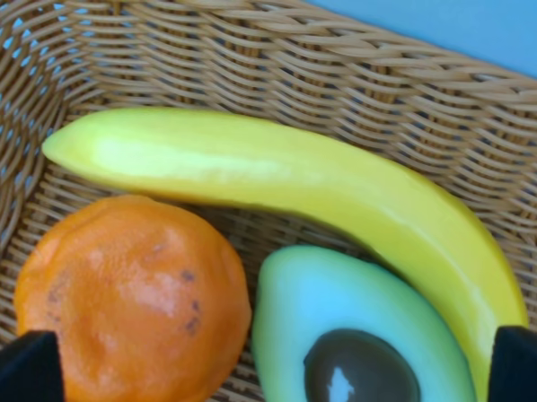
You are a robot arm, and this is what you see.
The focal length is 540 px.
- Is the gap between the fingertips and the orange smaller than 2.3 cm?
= No.
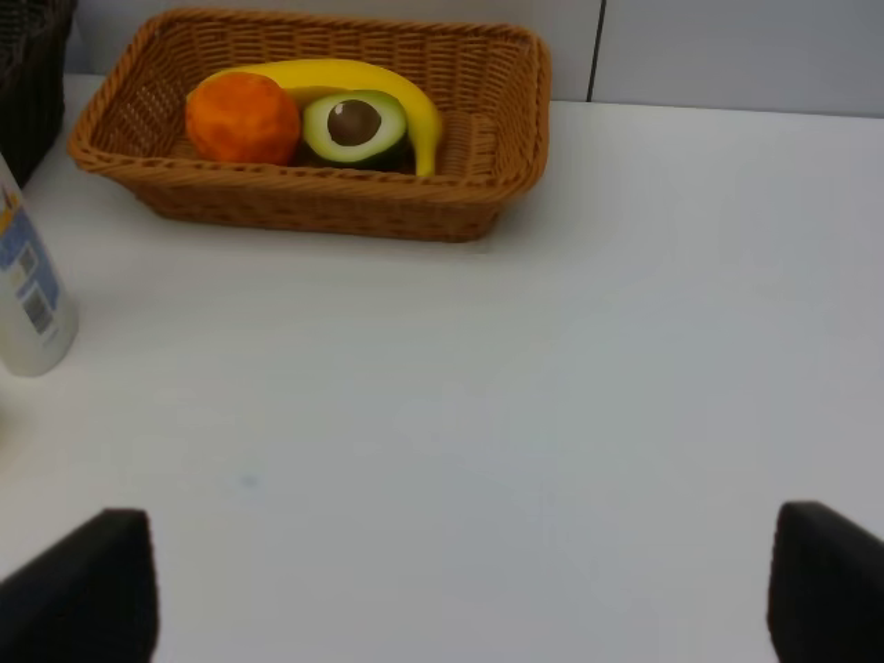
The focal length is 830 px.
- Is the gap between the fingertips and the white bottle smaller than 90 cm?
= Yes.
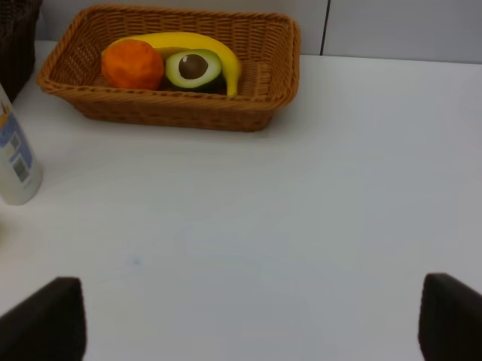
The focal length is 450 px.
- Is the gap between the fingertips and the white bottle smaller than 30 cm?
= No.
